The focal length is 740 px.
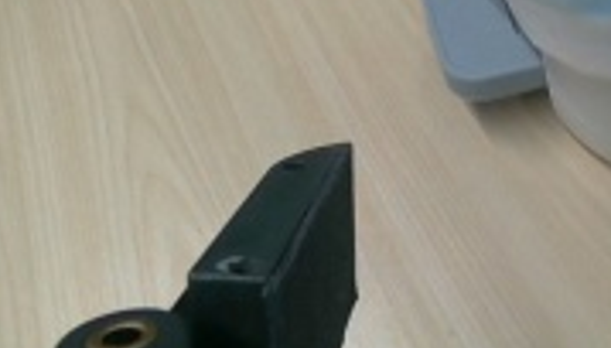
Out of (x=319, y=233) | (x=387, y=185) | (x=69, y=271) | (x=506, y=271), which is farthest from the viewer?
(x=69, y=271)

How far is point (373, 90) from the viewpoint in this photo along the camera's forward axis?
28.3 centimetres

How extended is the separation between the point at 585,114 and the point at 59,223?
0.192 metres

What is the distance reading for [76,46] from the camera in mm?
356

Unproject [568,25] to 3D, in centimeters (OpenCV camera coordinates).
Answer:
(6.3, -3.6, 17.0)

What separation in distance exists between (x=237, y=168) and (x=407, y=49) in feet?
0.260

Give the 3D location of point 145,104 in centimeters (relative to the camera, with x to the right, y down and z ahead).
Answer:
(-6.2, -2.9, 31.9)

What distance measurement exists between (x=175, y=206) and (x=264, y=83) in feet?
0.196

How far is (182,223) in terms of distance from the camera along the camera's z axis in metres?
0.276

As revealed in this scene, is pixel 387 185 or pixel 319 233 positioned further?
pixel 387 185

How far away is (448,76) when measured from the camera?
0.786 ft

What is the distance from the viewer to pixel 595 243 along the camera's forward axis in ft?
0.712

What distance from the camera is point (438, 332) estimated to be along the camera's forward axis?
21.9 cm

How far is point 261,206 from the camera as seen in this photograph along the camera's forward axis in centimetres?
8.8

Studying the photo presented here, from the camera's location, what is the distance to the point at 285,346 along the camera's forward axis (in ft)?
0.246

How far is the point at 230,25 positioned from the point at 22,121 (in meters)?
0.093

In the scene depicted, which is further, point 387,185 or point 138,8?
point 138,8

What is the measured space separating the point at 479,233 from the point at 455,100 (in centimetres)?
5.8

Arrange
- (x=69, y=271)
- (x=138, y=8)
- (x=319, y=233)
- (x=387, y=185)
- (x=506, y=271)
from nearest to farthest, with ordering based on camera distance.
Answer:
(x=319, y=233), (x=506, y=271), (x=387, y=185), (x=69, y=271), (x=138, y=8)

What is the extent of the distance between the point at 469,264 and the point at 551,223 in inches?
1.15

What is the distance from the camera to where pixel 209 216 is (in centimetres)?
27.4

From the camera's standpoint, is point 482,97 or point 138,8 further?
point 138,8

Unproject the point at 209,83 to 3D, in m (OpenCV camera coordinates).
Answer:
(-0.036, -0.037, 0.314)
